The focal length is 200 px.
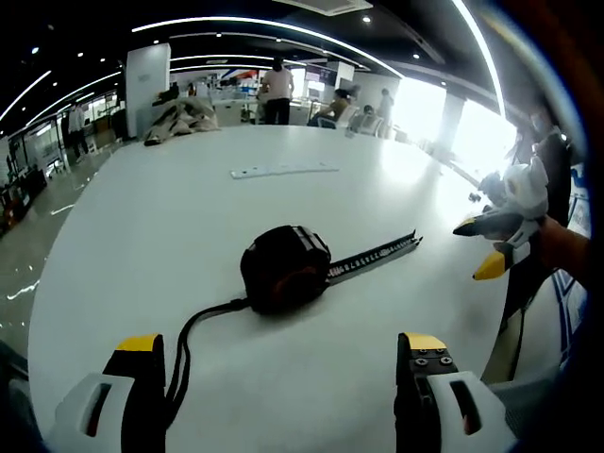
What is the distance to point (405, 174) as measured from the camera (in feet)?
2.186

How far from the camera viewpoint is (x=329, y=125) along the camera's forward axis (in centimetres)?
264.6

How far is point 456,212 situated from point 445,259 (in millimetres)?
346

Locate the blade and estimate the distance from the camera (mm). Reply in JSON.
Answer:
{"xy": [377, 256], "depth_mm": 279}

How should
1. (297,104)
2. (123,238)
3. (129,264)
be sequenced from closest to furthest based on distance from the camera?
(129,264), (123,238), (297,104)

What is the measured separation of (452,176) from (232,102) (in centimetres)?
297.7

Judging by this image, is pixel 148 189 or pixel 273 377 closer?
pixel 273 377

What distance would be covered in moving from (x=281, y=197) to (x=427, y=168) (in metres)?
0.985

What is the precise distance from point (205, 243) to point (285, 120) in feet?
9.945

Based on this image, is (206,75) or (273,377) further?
(206,75)

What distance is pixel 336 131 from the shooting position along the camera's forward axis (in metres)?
1.064

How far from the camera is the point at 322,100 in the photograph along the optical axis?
124.14 inches

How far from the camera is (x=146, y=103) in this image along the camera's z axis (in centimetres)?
307.8

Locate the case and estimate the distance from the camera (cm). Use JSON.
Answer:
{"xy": [285, 268], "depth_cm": 16.1}

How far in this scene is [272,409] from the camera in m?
0.130

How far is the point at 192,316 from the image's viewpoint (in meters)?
0.185

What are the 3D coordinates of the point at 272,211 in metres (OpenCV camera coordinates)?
(-0.031, -0.047, 0.339)

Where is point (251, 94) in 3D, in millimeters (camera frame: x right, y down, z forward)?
(-928, -3464, 3846)

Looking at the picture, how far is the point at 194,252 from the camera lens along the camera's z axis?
25.0cm
